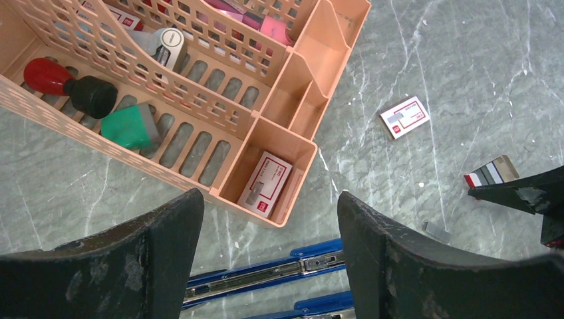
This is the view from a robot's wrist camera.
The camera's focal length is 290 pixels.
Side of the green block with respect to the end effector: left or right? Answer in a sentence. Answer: To bring the tool in line with the green block, nudge it left.
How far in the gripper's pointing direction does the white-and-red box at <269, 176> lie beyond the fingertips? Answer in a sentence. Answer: Along the tool axis, the white-and-red box at <269, 176> sits beyond the tool tip by 11.1 centimetres.
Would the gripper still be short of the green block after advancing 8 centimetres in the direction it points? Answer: yes
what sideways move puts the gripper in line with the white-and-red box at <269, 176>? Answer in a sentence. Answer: Measured left/right from the fingertips, the white-and-red box at <269, 176> sits 0.9 centimetres left.
